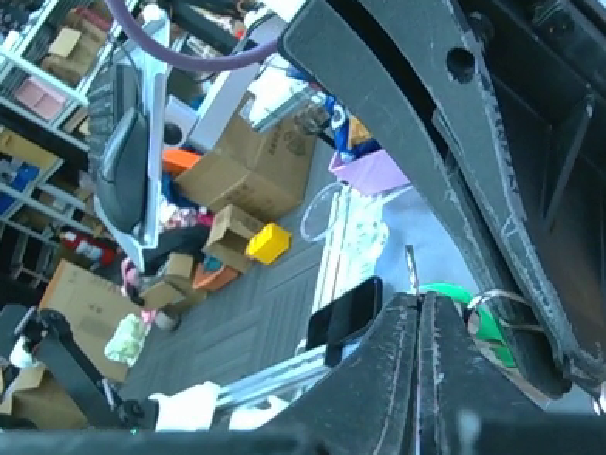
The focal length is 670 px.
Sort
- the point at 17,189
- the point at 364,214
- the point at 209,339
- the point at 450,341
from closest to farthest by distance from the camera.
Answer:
the point at 450,341 → the point at 364,214 → the point at 209,339 → the point at 17,189

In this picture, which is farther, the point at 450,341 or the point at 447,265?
the point at 447,265

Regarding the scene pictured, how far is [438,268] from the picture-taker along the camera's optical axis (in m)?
0.792

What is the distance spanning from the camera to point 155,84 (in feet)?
1.735

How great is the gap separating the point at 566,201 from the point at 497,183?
0.088ft

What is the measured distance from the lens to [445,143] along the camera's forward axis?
170 mm

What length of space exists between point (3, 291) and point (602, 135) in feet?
14.705

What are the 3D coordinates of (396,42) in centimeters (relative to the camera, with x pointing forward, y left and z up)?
(16.9, -2.5, 4.8)

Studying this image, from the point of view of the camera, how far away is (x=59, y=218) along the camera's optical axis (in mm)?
4507

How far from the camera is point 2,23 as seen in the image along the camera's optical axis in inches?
161.46

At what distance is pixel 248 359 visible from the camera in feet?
9.048

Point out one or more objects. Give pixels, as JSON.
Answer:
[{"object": "thin metal key", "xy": [411, 268]}]

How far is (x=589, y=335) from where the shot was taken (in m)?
0.140

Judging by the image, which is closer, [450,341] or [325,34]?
[450,341]

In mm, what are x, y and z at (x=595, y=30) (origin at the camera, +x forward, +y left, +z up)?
(174, -82, 55)

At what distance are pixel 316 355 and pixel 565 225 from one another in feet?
2.414

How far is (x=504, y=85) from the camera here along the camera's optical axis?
17.9 cm

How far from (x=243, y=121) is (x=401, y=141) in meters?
2.954
